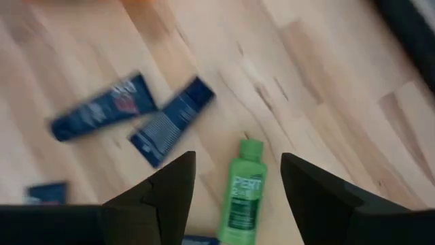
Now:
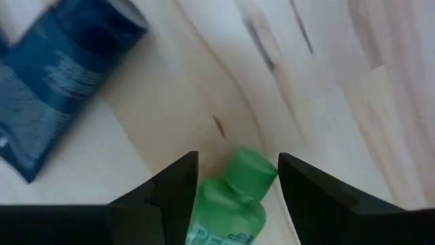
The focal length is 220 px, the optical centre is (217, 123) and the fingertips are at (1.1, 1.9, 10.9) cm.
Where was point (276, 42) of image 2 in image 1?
[271, 97]
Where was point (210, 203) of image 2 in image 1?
[238, 165]
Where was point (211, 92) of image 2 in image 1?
[242, 120]
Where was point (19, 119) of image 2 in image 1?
[160, 134]
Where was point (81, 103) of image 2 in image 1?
[186, 124]
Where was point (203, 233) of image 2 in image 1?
[238, 180]
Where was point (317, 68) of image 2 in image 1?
[291, 107]
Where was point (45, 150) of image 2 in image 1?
[167, 148]
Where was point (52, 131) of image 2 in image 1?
[172, 137]
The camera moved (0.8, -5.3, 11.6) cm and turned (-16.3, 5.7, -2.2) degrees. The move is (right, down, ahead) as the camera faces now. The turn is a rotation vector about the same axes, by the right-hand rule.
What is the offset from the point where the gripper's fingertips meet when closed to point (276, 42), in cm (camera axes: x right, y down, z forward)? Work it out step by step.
In image 1: (271, 97)
Lens distortion: small, but the parallax is too slight for a reliable depth
Depth ≈ 10.4 cm
Right of the camera = (x - centre x) · depth / focal length = (276 - 217) · 10.4 / 220 = 2.8 cm
Down from the camera = (y - centre y) · depth / focal length = (42 - 123) · 10.4 / 220 = -3.8 cm
From the fingertips = (right, down, depth) - fingertips = (2.8, -3.8, 10.4) - (1.1, 1.9, 10.9) = (1.7, -5.7, -0.5) cm
Would closing now pinch that exact spot? no
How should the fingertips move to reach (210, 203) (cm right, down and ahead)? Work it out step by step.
In image 1: (238, 165)
Lens distortion: small
Corrected for the turn = (238, 165) rotated by (16.3, -5.7, 2.2) degrees = (215, 102)
Shift in y = 102 - 203 = -101 px
Pixels from centre = 102 - 123 = -21 px
Depth = (focal length · move down - pixels from centre · move ahead) / shift = (220 · (-5.3) - (-21) · 11.6) / (-101) = (-1166 - (-243.6)) / (-101) = -922.4 / (-101) = 9.1 cm
Right of the camera = (x - centre x) · depth / focal length = (210 - 217) · 9.1 / 220 = -0.3 cm
Down from the camera = (y - centre y) · depth / focal length = (203 - 123) · 9.1 / 220 = 3.3 cm
From the fingertips = (right, down, depth) - fingertips = (-0.3, 3.3, 9.1) - (1.1, 1.9, 10.9) = (-1.4, 1.4, -1.8) cm
Would closing now pinch that exact spot? yes
